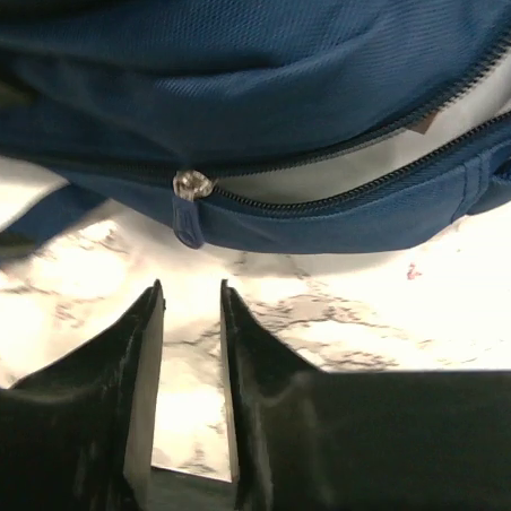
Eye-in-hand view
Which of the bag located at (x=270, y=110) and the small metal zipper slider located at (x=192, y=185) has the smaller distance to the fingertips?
The small metal zipper slider

